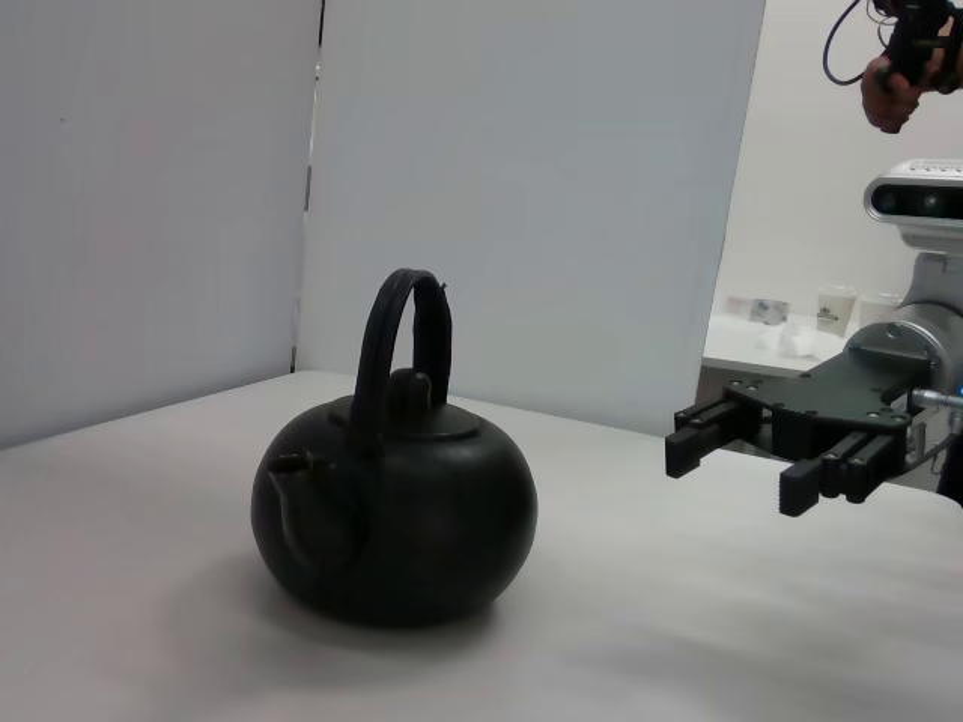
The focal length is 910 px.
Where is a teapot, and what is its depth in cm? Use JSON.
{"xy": [396, 503], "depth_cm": 37.5}
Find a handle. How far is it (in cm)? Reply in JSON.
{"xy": [432, 315], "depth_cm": 44.3}
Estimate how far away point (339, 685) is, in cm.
35.6
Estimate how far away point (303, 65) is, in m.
0.848
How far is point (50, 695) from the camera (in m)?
0.329
